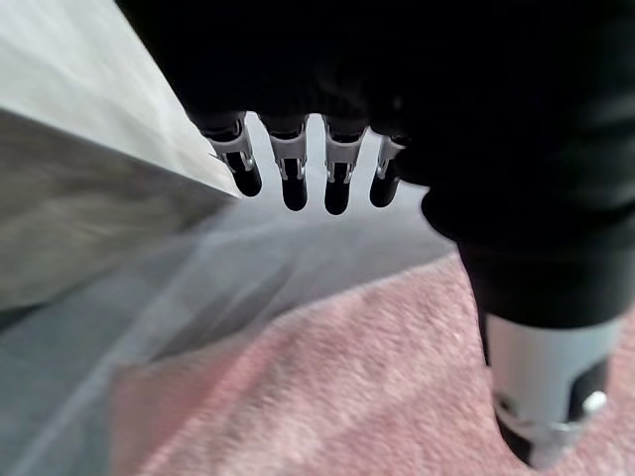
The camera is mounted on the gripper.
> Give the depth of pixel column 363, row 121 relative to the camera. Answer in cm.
9.0 cm
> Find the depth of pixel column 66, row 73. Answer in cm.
10.8 cm
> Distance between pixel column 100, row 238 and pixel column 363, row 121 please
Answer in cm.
16.3 cm
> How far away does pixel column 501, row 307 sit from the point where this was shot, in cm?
8.1 cm
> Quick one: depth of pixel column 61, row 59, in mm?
107 mm
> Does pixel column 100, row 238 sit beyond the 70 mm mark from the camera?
Yes
